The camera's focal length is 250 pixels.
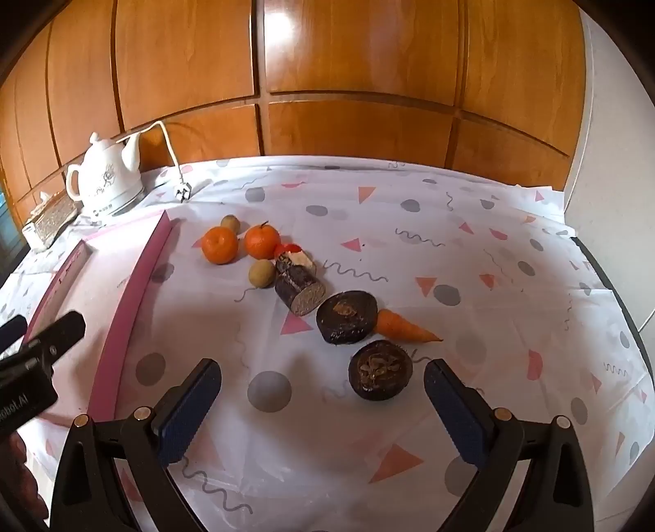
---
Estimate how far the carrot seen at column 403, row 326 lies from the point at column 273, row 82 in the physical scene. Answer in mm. They're about 469 mm apart.
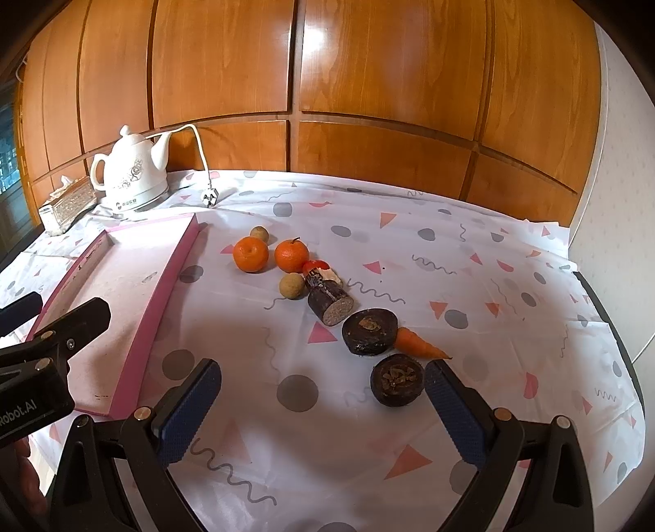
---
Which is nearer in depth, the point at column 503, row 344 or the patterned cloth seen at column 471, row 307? The point at column 503, row 344, it seems.
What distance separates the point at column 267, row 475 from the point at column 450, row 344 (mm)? My estimate is 200 mm.
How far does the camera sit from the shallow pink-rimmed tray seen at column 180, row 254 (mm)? Estimated at 271 mm.
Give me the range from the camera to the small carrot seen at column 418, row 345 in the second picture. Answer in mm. Around 206 mm.
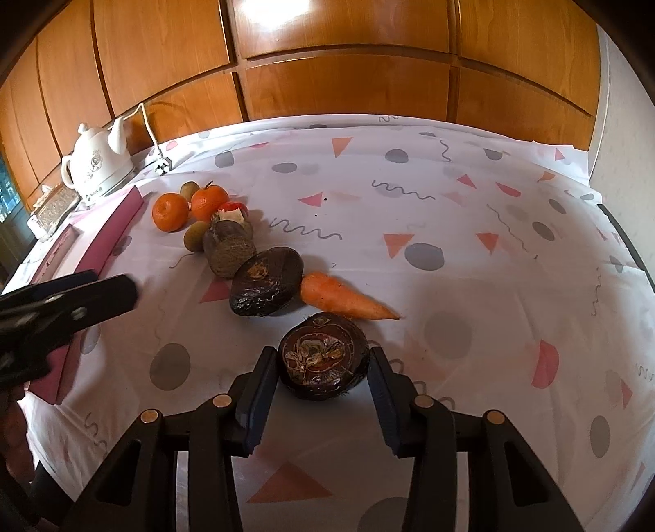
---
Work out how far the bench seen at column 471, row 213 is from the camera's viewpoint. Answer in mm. I'd estimate 208 mm.
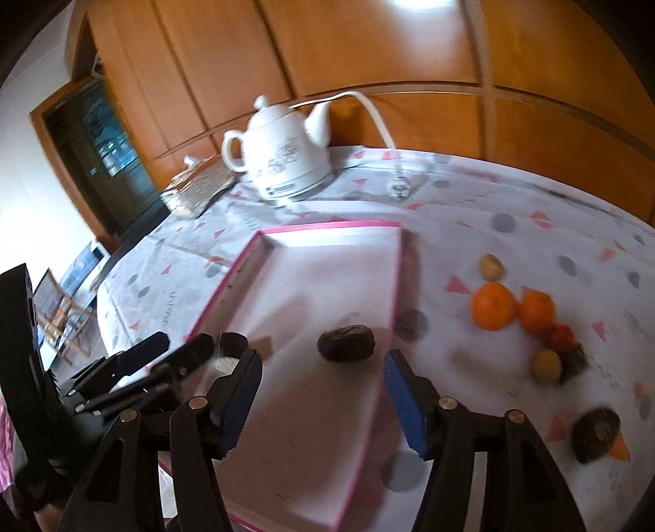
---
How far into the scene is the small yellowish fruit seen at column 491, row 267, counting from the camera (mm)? Roughly 202 mm from the viewpoint.
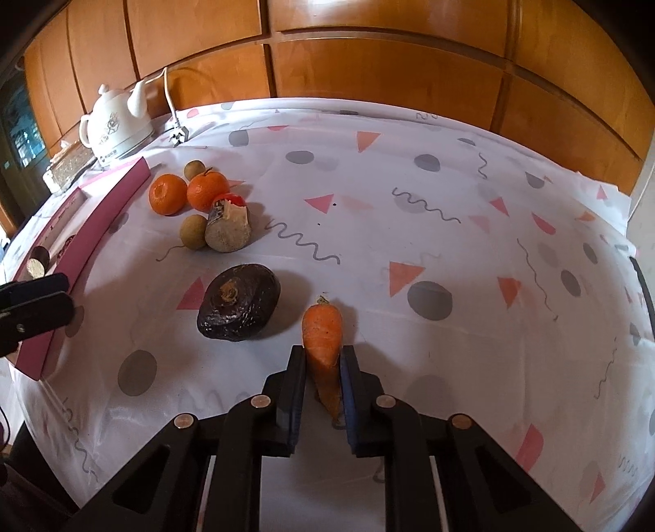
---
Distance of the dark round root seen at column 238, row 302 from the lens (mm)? That's 121 mm.
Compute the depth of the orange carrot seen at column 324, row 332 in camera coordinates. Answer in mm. Somewhere near 118 mm.
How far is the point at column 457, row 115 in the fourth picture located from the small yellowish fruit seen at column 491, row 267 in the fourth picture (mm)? Around 282 mm, point to point.
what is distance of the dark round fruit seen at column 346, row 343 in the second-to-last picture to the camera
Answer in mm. I'd estimate 182 mm.
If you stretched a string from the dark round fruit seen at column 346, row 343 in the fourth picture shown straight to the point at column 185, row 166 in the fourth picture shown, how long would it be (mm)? My estimate is 1067 mm.
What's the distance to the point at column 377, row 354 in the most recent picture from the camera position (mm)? The depth is 129 mm.
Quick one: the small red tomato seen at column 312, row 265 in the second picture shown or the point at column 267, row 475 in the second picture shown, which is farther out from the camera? The small red tomato seen at column 312, row 265 in the second picture shown sits farther back.
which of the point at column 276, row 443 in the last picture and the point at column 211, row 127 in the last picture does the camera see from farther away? I'd go with the point at column 211, row 127 in the last picture.
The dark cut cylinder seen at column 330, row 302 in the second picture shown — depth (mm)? Estimated at 216 mm.
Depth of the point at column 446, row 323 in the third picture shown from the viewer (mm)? 137 mm.
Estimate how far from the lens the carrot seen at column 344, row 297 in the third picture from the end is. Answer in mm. That's 141 mm.
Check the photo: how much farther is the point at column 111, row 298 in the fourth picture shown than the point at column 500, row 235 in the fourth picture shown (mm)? Depth difference is 185 mm.
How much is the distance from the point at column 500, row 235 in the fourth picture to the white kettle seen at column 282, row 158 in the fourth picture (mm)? I get 334 mm.
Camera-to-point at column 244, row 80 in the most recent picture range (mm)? Maybe 335 mm.
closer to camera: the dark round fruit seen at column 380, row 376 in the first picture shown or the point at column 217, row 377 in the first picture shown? The point at column 217, row 377 in the first picture shown is nearer.
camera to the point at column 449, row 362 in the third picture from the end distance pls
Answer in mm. Roughly 121 mm.
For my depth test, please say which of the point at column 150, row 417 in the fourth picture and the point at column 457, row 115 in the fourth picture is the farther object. The point at column 457, row 115 in the fourth picture is the more distant one.
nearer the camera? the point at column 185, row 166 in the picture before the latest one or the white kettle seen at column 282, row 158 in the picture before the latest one I'd say the white kettle seen at column 282, row 158 in the picture before the latest one.
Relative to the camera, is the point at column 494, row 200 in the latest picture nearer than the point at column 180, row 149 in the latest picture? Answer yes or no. Yes.
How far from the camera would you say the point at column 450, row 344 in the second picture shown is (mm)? Roughly 224 mm.
